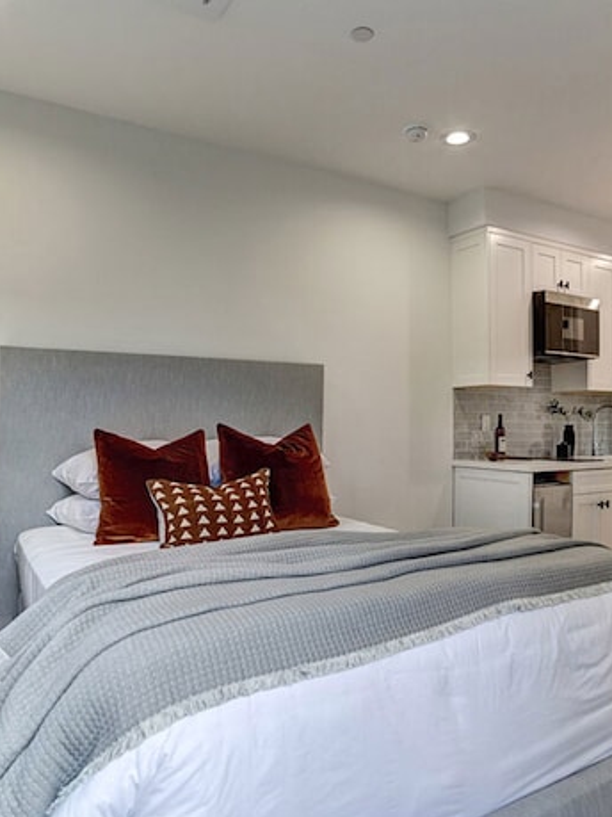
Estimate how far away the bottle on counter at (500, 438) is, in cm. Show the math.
Opposite edges: (500, 413), (500, 458)
Actual span ≈ 32.0 cm
Span in pixels = 458 - 413 = 45 px
Focal length ≈ 620 px
Distance = focal length * actual span / span in pixels = 620 * 32.0 / 45 = 440.9 cm
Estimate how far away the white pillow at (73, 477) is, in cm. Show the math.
Opposite edges: (92, 448), (92, 500)
Actual span ≈ 22.7 cm
Span in pixels = 500 - 448 = 52 px
Distance = focal length * actual span / span in pixels = 620 * 22.7 / 52 = 270.7 cm
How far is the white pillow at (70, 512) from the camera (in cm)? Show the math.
Opposite edges: (46, 511), (98, 523)
Actual span ≈ 22.6 cm
Span in pixels = sqrt((98 - 46)^2 + (523 - 511)^2) = 53 px
Distance = focal length * actual span / span in pixels = 620 * 22.6 / 53 = 264.4 cm
